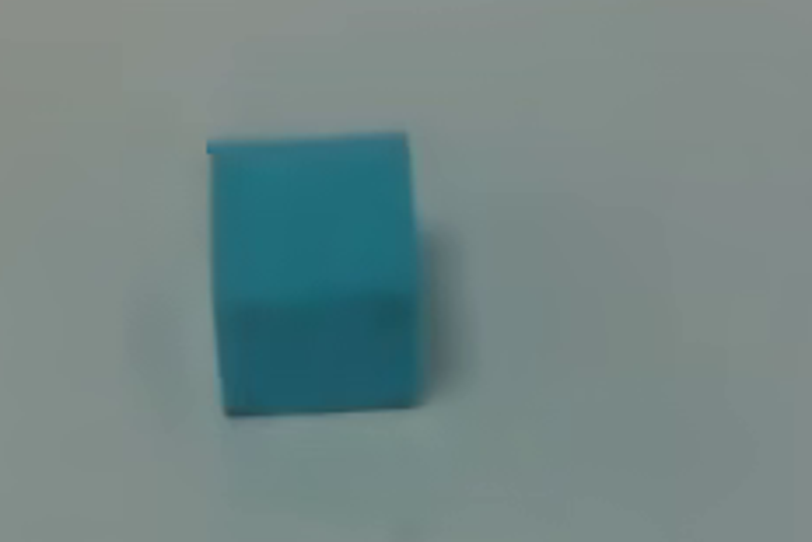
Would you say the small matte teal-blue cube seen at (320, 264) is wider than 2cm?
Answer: Yes
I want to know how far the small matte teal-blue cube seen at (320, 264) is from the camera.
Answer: The small matte teal-blue cube seen at (320, 264) sits 379mm from the camera.
